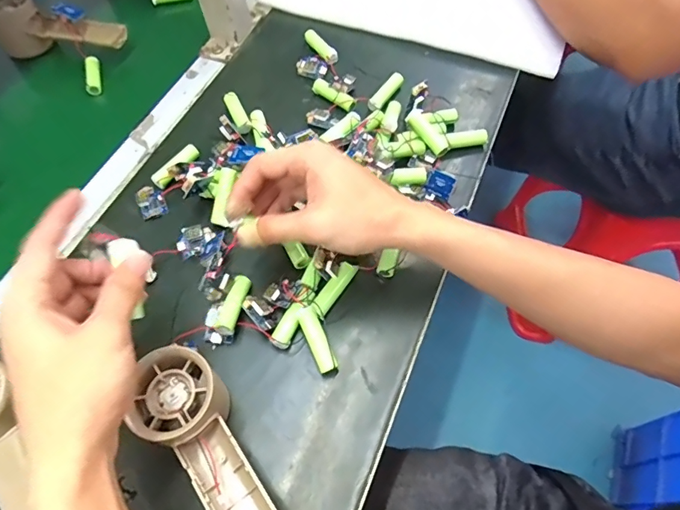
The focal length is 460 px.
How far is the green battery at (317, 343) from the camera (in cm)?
34.4
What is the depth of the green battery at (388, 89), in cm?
47.3
